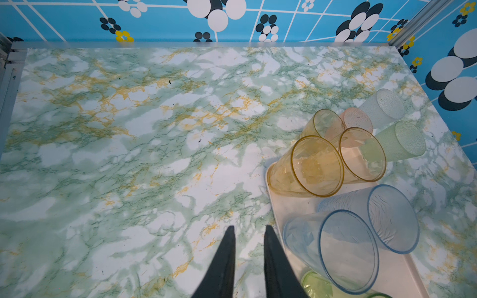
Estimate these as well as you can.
Which direction, right or left, in the camera's frame, would you tell someone to slide the gripper so it sits level with the frosted tumbler near [393, 237] side to side?

right

If this photo were printed as a transparency, would the frosted tumbler near [393, 237] appear on the right or left when viewed face-up?

right

Suppose the picture is shown in a mirror. Does the tall amber tumbler near [366, 152] then appear on the left?

yes

